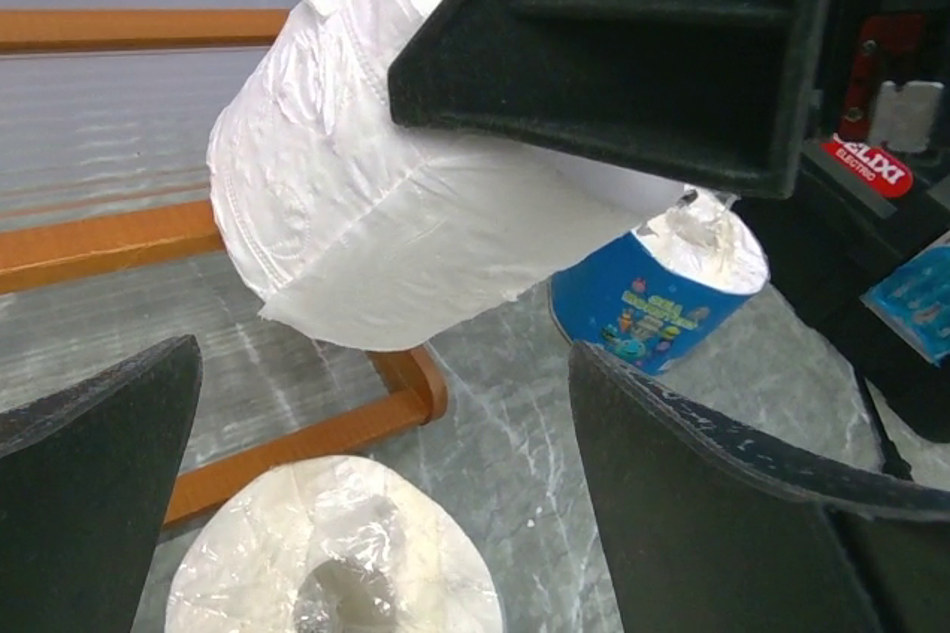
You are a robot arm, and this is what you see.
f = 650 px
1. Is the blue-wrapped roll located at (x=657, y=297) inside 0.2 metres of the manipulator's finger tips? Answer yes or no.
No
